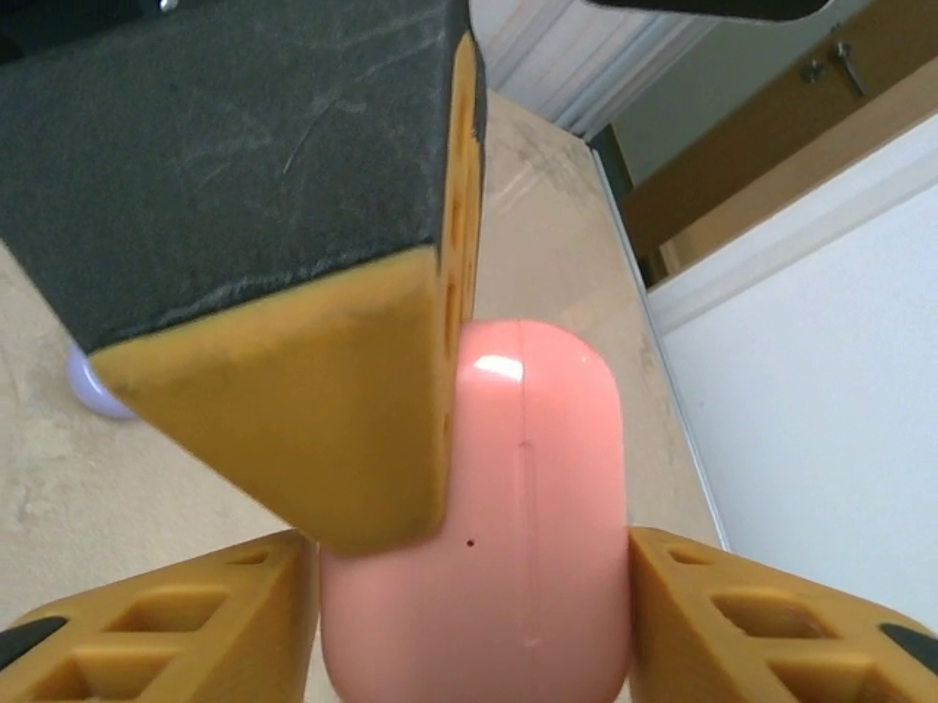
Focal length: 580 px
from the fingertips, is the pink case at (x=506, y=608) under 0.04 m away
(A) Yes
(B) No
A

